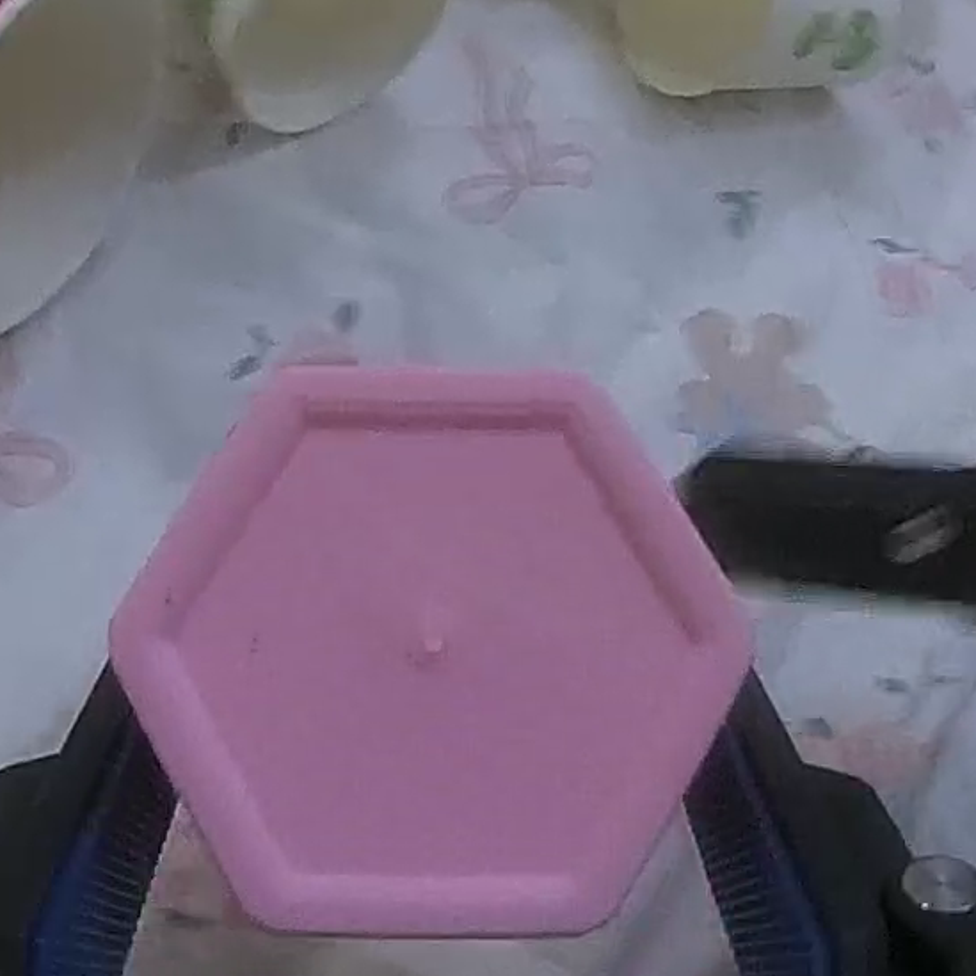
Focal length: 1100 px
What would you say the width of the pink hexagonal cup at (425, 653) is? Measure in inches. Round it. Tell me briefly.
For the pink hexagonal cup at (425, 653), the width is 2in.
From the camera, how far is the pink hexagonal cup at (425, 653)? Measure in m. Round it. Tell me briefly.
Along the camera's viewing axis, the pink hexagonal cup at (425, 653) is 0.08m out.
